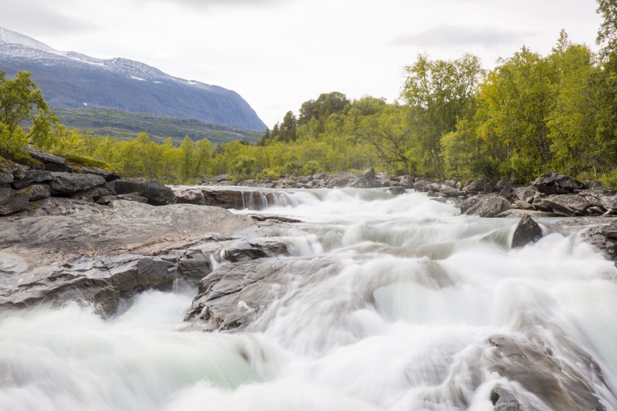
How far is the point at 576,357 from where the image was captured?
6.05 metres

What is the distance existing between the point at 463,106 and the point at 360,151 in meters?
23.3

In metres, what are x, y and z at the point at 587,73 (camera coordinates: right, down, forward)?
(15.27, -7.23, 19.25)

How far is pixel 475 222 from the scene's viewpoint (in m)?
15.7

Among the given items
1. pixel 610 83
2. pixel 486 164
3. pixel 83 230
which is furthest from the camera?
pixel 486 164

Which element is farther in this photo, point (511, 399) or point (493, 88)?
point (493, 88)

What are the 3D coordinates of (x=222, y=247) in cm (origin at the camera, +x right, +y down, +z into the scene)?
(-274, 133, 1120)

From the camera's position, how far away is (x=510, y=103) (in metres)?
24.6

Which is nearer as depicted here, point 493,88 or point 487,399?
point 487,399

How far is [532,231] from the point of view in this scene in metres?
12.4

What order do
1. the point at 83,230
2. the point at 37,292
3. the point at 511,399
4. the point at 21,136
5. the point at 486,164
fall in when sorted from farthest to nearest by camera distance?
the point at 486,164
the point at 21,136
the point at 83,230
the point at 37,292
the point at 511,399

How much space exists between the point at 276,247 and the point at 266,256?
0.57 meters

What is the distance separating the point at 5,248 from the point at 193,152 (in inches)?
2392

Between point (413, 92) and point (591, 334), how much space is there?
31882 millimetres

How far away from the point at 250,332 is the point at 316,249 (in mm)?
5444

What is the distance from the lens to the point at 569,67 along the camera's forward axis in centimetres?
2194

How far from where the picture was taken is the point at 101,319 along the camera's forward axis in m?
8.27

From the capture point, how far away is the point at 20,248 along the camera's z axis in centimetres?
1022

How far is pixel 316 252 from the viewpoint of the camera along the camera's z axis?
12.3m

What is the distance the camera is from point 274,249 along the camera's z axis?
36.9 ft

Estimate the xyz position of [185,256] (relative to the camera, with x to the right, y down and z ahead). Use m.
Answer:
(-3.68, 1.51, 10.49)

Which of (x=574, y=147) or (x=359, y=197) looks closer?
(x=574, y=147)

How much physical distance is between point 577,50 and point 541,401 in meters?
27.2
